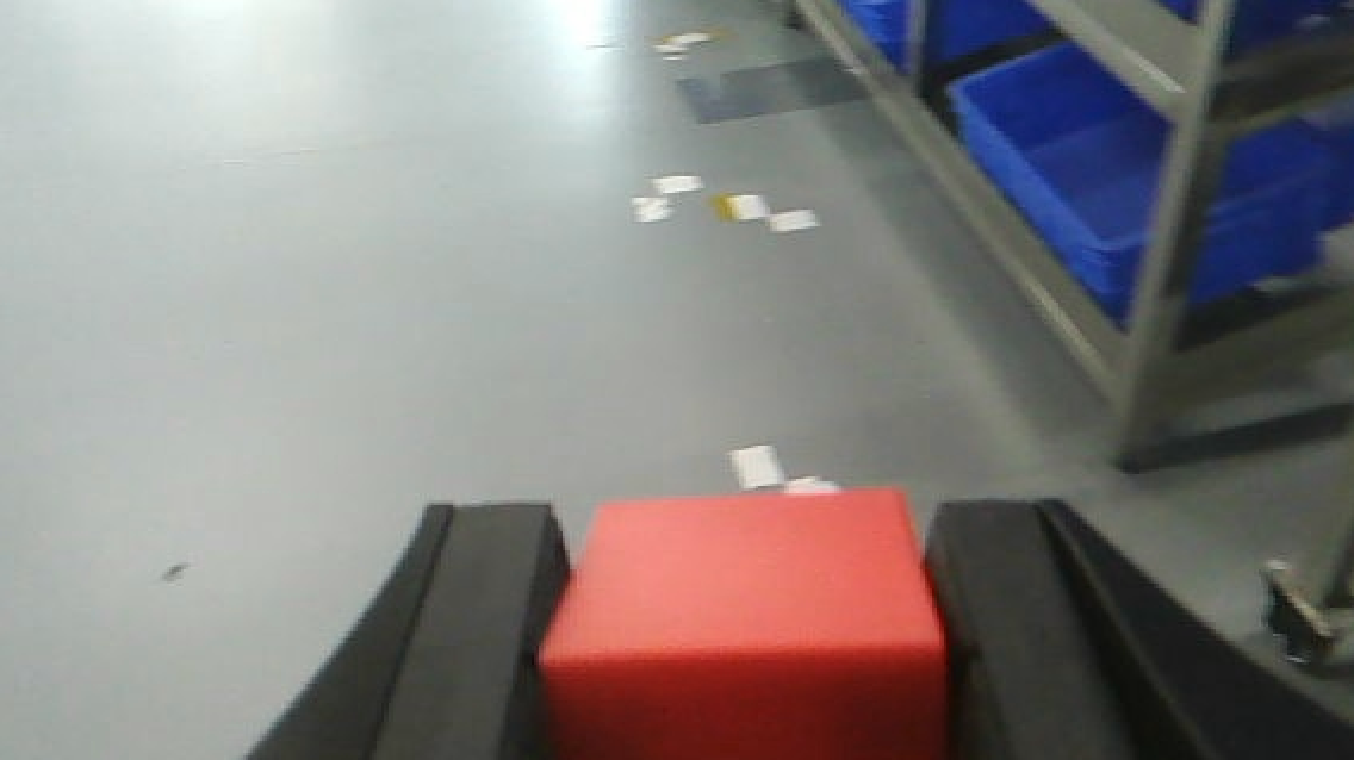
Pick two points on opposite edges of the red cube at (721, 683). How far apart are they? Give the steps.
Actual size ~ 3.2 cm
Edge pixels: (547, 686), (945, 680)
Size in pixels = sqrt((945 - 547)**2 + (686 - 680)**2) = 398 px
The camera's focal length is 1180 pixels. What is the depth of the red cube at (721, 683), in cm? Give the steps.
Distance = focal length * actual size / size in pixels = 1180 * 3.2 / 398 = 9.5 cm
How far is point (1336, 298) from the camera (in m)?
1.429
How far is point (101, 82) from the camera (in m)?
2.242
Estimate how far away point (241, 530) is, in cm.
140.1
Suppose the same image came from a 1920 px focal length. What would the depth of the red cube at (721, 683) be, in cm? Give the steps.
Distance = focal length * actual size / size in pixels = 1920 * 3.2 / 398 = 15.4 cm
